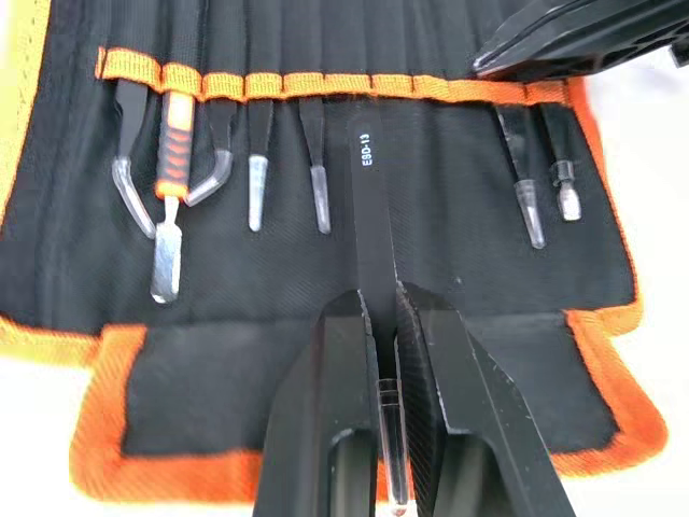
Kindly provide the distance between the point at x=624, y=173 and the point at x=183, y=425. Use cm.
16.5 cm
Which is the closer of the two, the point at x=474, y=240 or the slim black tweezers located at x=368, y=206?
the slim black tweezers located at x=368, y=206
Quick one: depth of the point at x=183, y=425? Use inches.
3.7 in
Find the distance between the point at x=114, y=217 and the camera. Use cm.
12.1 cm
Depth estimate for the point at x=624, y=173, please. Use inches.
6.0 in
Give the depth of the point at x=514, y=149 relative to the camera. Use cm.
15.3 cm
